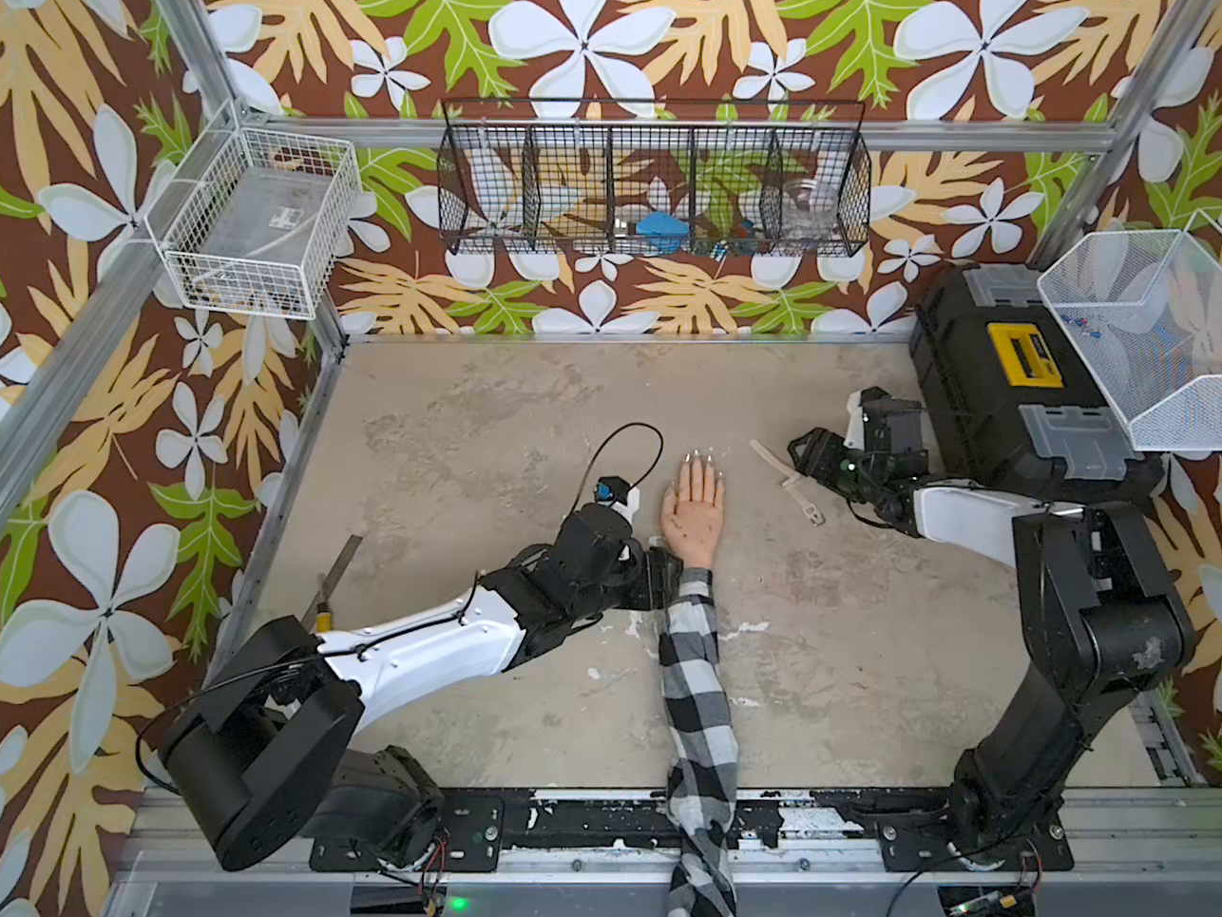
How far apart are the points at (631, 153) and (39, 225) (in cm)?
66.3
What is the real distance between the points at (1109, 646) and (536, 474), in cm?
74.8
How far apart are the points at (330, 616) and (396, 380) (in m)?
0.421
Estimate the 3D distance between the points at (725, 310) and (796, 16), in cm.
49.4
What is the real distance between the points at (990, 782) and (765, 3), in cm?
87.3
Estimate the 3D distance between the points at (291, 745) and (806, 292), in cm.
100.6
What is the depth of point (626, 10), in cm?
84.3
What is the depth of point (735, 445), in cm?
109.1
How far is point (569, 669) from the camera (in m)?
0.874
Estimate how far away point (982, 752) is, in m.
0.657
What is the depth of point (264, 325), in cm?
105.2
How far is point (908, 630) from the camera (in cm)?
91.2
